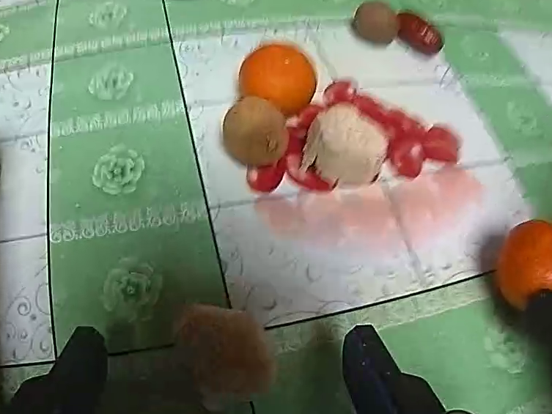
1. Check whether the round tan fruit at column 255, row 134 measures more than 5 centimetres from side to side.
no
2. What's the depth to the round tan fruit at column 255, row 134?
Estimated at 15.5 centimetres.
